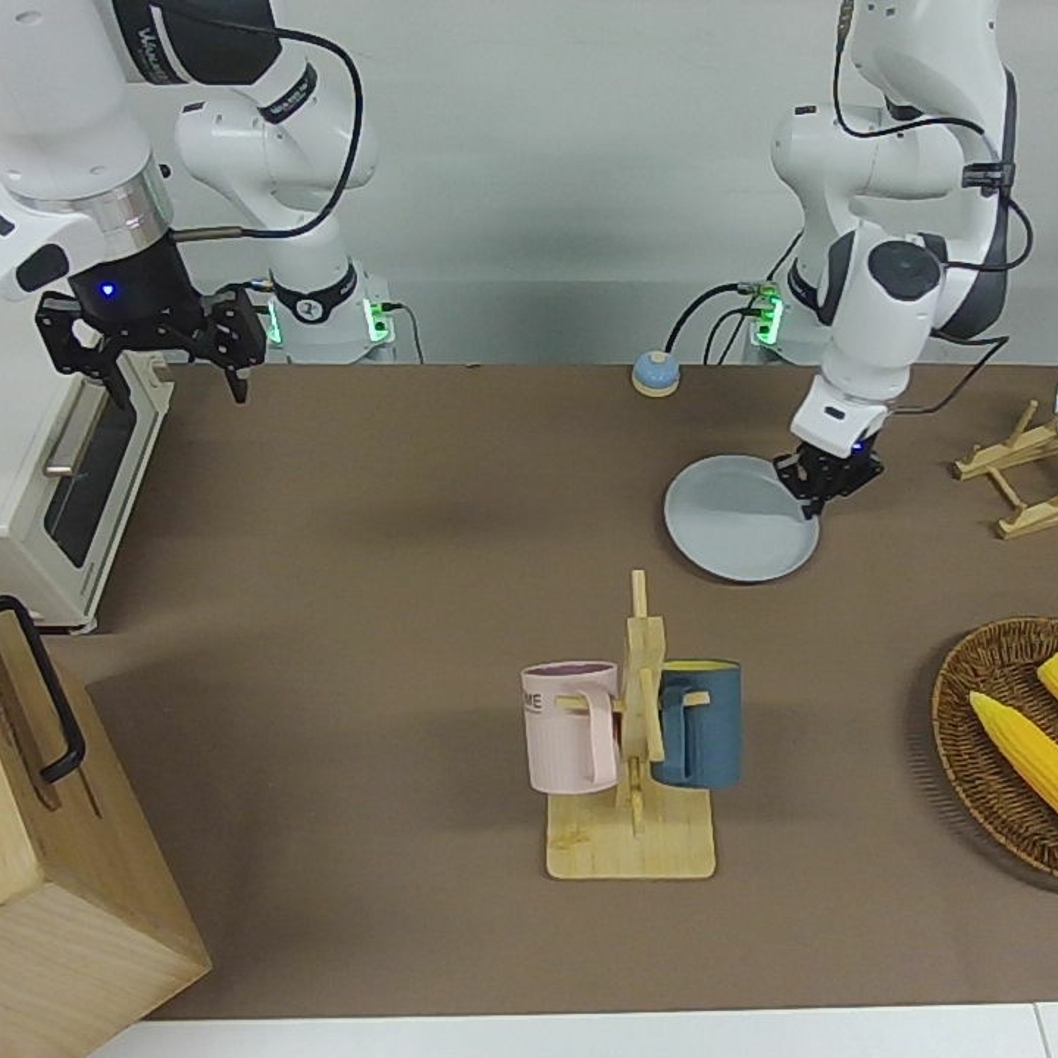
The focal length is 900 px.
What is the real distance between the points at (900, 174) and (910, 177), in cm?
1.4
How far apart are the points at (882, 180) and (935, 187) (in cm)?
7.0
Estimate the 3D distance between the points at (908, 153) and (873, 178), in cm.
5.1
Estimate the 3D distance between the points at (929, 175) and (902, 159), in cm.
4.2
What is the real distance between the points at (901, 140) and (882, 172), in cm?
4.4
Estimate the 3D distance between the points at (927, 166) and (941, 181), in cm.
3.0
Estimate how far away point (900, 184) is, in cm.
116.6
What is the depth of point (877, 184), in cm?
117.3
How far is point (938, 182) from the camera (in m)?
1.161
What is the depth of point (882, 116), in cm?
114.4
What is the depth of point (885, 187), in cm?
117.8
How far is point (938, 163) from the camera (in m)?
1.143
